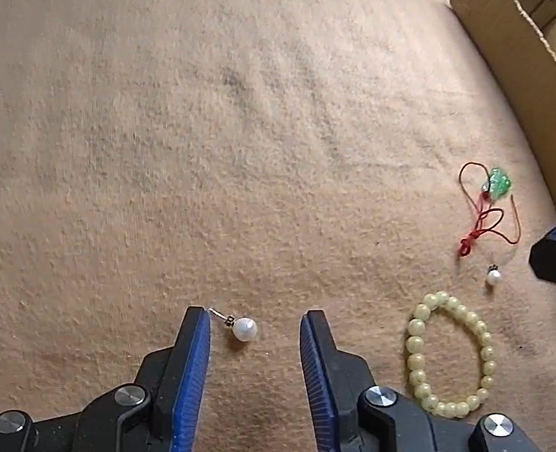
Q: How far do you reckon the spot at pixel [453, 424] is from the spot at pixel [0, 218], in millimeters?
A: About 160 millimeters.
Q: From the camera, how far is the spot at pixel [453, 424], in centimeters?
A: Looks like 7.4 centimeters.
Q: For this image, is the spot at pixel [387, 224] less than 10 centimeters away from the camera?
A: no
